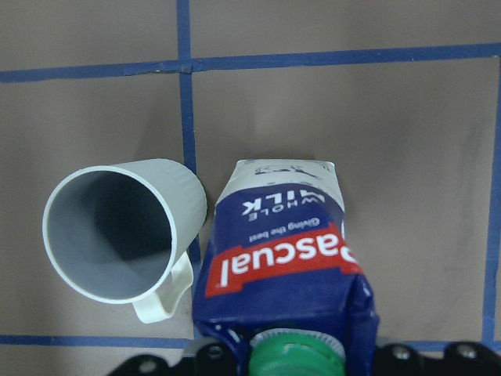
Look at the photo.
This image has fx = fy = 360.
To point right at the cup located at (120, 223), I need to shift 11.5cm left and 1.6cm up.
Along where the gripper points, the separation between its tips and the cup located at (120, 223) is 12.7cm.
